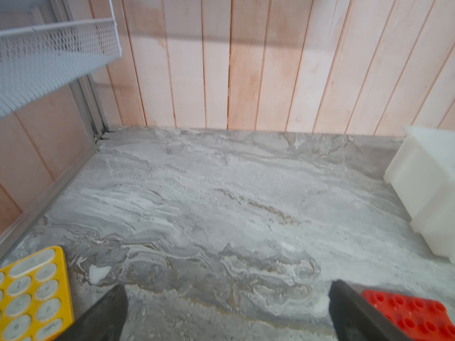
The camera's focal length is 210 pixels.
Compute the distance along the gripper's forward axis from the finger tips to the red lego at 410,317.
approx. 3.9 cm

